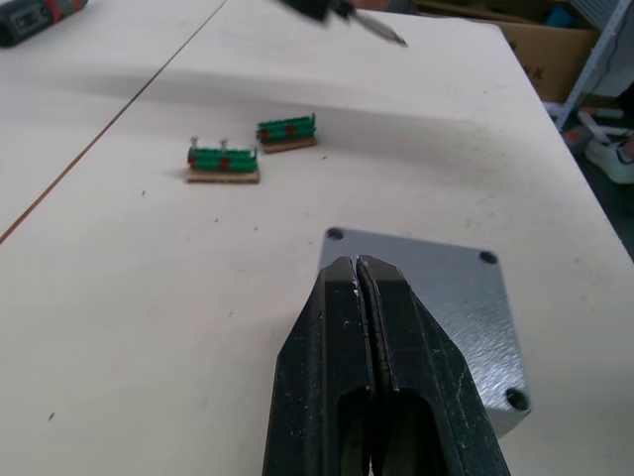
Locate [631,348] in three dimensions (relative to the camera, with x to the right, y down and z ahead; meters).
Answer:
(0.168, 0.061, 0.204)

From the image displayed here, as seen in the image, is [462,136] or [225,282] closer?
[225,282]

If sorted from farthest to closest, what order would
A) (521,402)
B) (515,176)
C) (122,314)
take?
(515,176)
(122,314)
(521,402)

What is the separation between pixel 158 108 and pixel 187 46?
5.56 inches

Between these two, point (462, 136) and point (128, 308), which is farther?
point (462, 136)

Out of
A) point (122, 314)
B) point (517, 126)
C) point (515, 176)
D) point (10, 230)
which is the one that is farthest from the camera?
point (517, 126)

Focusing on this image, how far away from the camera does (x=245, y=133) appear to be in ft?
1.03

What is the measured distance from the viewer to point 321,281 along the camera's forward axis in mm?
79

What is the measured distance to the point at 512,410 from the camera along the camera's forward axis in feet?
0.41

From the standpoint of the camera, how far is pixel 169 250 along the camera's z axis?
8.84 inches

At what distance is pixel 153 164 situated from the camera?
279mm

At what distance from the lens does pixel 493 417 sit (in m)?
0.13

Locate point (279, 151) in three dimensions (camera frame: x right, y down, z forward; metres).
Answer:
(-0.029, -0.064, 0.303)

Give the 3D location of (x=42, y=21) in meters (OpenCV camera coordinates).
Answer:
(-0.291, -0.224, 0.408)

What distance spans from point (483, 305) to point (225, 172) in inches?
7.55

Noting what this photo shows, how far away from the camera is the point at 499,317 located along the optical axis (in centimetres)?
14.7

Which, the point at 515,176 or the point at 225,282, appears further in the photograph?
the point at 515,176

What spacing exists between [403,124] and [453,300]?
236mm

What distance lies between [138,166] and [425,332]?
0.864ft

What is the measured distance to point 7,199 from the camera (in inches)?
9.54

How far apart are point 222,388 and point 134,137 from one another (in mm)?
216

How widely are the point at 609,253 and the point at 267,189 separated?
23.4 centimetres

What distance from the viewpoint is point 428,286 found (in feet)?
0.51
